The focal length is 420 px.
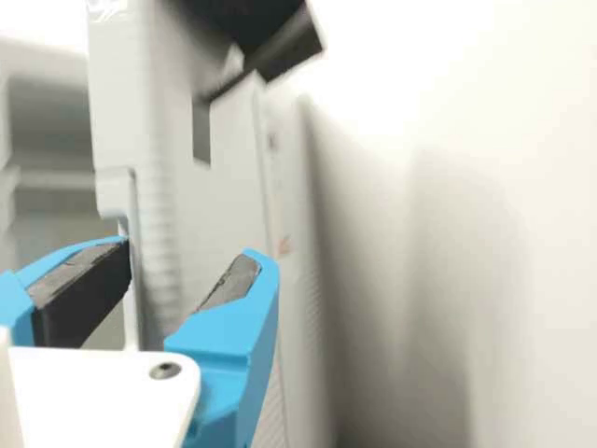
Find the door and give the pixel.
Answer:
[228,224]

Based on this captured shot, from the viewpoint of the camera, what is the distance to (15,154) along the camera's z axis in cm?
27.4

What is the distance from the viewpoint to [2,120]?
27.0cm

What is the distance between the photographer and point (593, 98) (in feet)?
0.918
